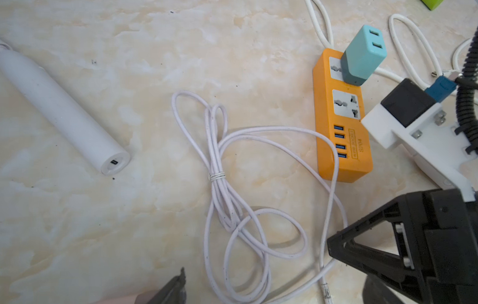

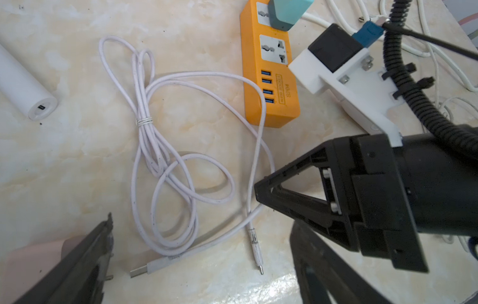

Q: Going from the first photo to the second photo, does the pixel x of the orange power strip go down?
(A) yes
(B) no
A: (A)
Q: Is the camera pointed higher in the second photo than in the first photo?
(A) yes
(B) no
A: (B)
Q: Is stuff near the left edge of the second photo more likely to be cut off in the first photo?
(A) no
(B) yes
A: (A)
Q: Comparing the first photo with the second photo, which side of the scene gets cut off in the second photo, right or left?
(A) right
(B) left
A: (B)
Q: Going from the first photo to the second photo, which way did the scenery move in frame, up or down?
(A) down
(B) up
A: (B)
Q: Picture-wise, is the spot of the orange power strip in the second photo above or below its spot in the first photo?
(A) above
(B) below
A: (A)
